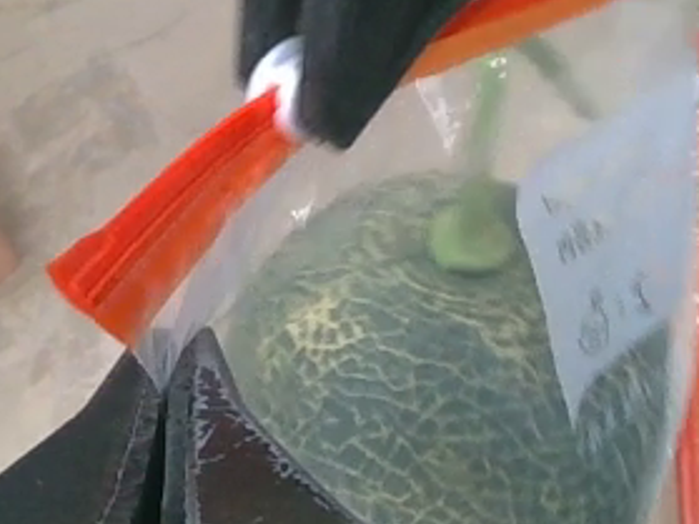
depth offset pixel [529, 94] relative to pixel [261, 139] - 0.057 m
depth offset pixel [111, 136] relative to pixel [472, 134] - 0.313 m
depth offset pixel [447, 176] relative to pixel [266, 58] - 0.055 m
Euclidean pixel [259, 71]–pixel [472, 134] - 0.067 m
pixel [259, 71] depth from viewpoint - 0.155 m
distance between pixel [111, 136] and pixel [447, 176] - 0.351 m
